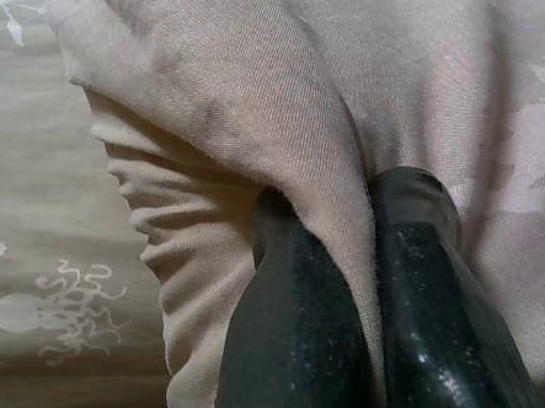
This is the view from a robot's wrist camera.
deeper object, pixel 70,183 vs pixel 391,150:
Pixel 70,183
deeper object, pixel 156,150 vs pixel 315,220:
Pixel 156,150
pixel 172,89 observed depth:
9 cm
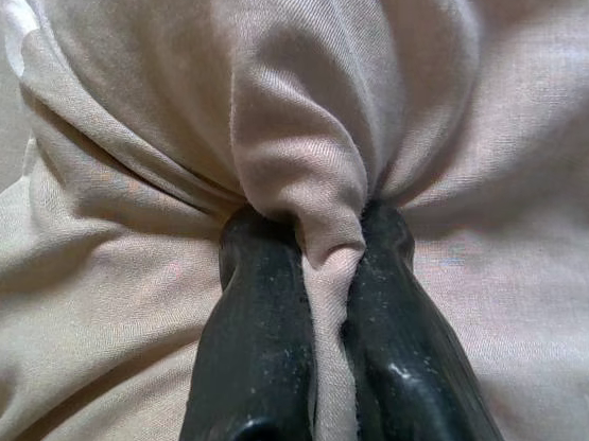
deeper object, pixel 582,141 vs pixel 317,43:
Pixel 582,141
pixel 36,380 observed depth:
9 cm
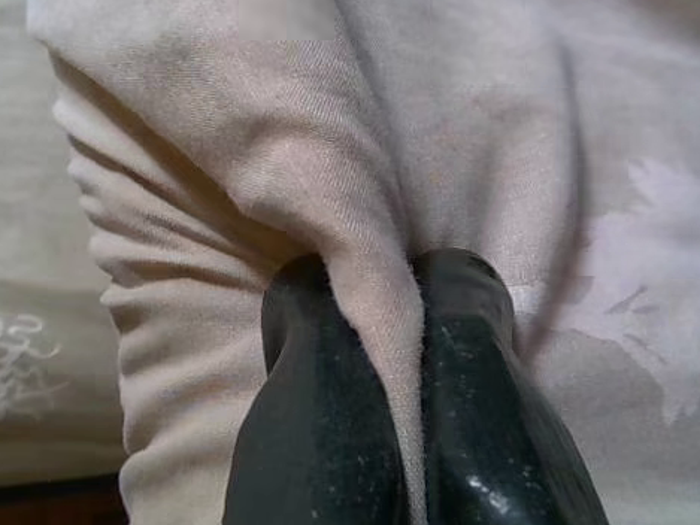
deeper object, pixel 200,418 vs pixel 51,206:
Pixel 51,206
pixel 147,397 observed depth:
12 cm
